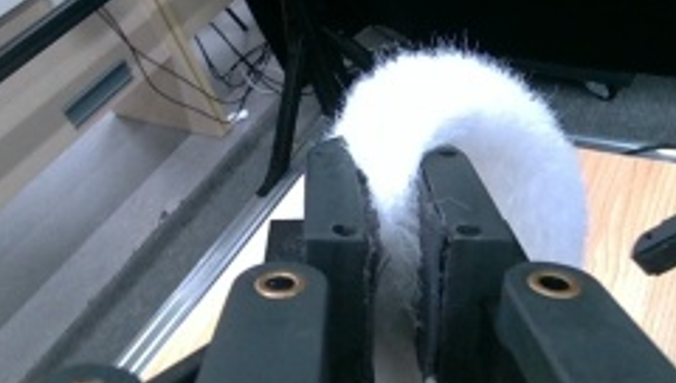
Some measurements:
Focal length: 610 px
how far is the spot at pixel column 263, row 350 from the spot at pixel column 116, row 305 in real life
Give it in m. Reply in plain English.
Estimated: 1.55 m.
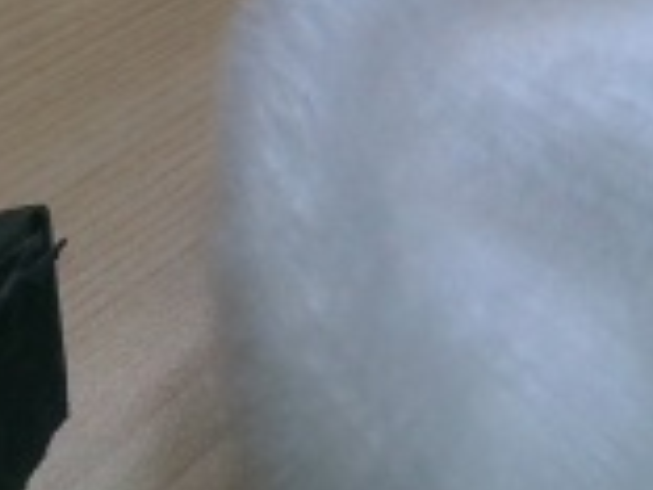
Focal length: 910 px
how far is the spot at pixel column 144, row 211 from the spot at pixel column 462, row 358 in real life
Give it in m. Reply in plain English.
Estimated: 0.06 m.
